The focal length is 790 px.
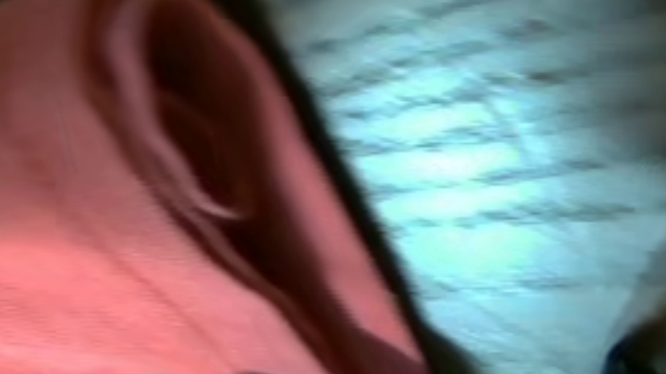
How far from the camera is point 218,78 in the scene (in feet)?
0.305

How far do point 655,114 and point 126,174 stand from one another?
59 mm

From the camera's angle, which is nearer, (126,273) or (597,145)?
(597,145)

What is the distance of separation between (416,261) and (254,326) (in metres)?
0.023

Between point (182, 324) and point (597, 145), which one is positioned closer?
point (597, 145)

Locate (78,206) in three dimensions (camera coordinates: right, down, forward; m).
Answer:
(-0.034, 0.003, 0.101)

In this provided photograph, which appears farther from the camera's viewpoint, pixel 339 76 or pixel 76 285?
pixel 76 285

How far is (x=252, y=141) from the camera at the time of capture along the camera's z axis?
96mm

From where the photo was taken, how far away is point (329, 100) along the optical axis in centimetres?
9.2

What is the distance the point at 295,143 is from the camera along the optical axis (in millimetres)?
95

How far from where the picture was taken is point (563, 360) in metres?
0.103

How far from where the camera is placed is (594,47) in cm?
8.1

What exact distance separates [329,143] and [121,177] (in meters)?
0.026

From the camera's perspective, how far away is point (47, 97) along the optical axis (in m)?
0.095

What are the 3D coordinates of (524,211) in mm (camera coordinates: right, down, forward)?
(21, 3, 93)

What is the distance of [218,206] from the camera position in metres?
0.098

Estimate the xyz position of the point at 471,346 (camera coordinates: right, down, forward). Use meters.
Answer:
(0.017, 0.020, 0.106)

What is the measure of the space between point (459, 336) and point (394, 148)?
28 mm

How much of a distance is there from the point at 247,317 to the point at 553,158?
0.144ft

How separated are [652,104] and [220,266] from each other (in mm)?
53

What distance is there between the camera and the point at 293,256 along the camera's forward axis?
0.103 meters
